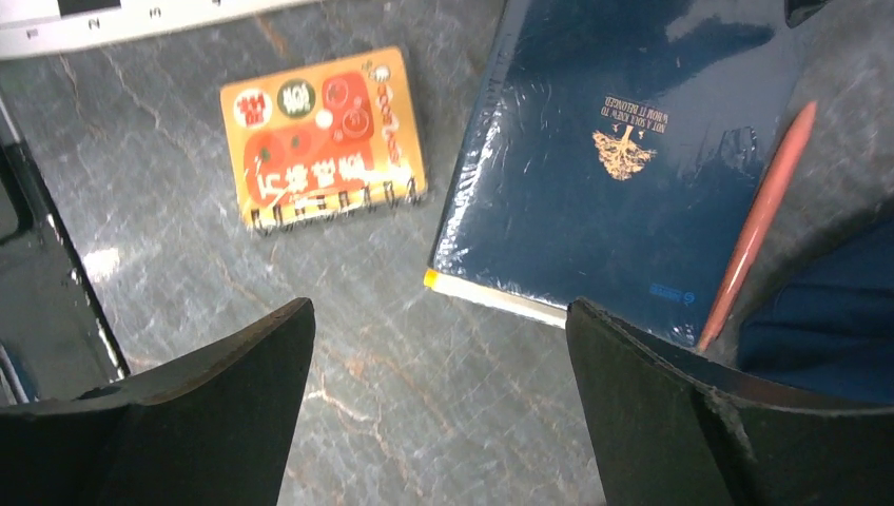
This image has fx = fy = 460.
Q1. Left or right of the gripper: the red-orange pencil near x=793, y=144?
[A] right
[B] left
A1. [A] right

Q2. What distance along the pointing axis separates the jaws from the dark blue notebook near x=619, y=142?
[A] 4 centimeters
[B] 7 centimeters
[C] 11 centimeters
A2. [C] 11 centimeters

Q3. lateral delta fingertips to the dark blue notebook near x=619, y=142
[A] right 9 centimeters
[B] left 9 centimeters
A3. [A] right 9 centimeters

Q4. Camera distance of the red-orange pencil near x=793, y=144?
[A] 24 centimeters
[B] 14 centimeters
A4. [A] 24 centimeters

